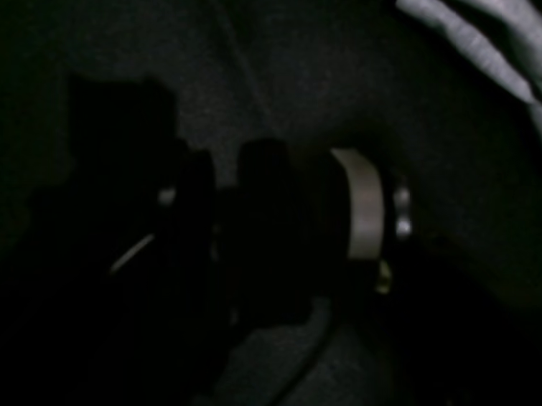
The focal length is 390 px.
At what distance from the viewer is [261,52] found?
0.144 meters

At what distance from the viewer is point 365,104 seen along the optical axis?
147mm

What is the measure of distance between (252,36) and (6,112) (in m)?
0.092

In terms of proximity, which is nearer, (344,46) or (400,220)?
(400,220)

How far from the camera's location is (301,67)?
0.145 m

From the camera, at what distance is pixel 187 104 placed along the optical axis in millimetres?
144

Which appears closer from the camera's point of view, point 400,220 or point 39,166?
point 400,220

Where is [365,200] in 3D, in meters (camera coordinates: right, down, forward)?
(0.021, -0.001, 0.085)

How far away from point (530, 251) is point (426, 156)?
0.194 feet

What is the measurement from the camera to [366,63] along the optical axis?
14.6 cm

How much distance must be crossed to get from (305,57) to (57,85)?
9.0cm

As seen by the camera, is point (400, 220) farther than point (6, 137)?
No

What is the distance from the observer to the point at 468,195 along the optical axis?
152 mm

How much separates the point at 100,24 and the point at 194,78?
0.038 m

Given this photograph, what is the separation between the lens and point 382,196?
0.085 metres

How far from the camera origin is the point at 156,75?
0.143 metres

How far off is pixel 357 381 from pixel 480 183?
93 mm

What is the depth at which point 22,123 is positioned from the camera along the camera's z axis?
0.466ft

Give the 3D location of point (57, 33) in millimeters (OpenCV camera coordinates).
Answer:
(-76, -60, 140)

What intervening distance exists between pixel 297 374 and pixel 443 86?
126 mm

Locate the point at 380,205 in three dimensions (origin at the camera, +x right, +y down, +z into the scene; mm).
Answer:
(24, 1, 85)
